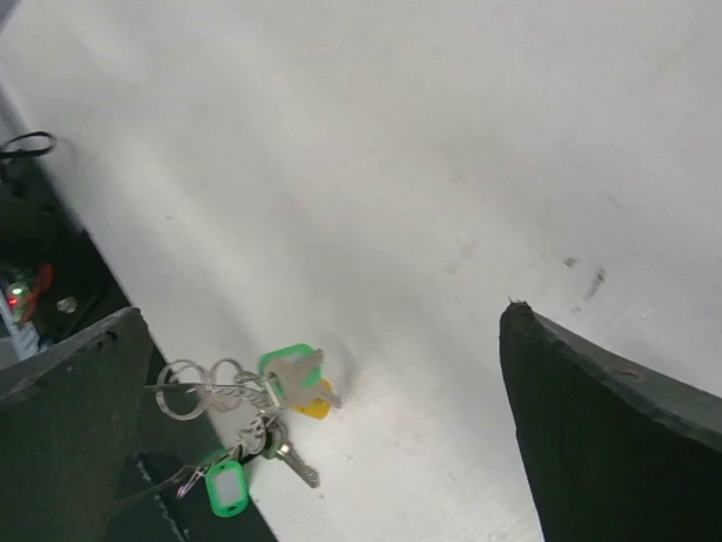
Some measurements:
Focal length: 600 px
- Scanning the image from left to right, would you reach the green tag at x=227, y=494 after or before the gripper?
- before
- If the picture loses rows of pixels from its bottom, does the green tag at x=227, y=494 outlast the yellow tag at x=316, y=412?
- no
